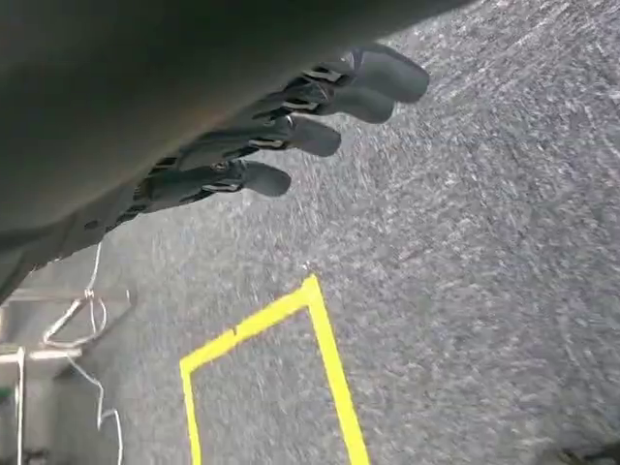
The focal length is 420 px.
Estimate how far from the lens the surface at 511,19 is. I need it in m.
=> 0.412 metres
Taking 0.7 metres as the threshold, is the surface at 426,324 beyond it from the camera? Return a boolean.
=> false
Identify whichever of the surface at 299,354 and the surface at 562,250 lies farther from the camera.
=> the surface at 299,354
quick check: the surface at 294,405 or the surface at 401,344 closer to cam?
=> the surface at 401,344
